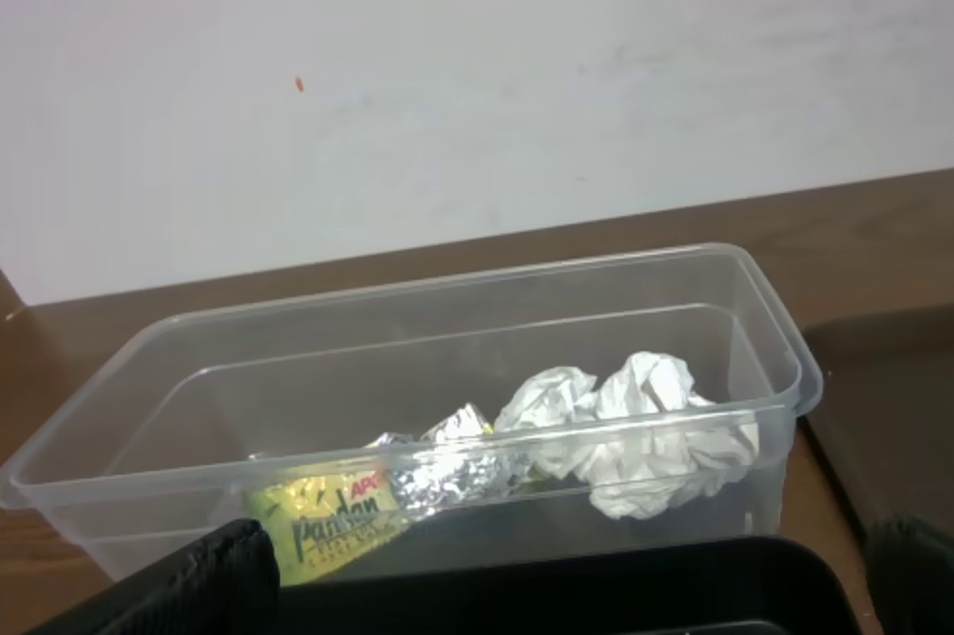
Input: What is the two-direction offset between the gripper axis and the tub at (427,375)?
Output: Shift 7.8 cm to the left and 10.6 cm down.
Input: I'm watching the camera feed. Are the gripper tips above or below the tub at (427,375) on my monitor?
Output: The gripper tips appear below the tub at (427,375) in the image.
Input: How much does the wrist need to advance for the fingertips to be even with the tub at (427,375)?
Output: Approx. 23.4 cm.
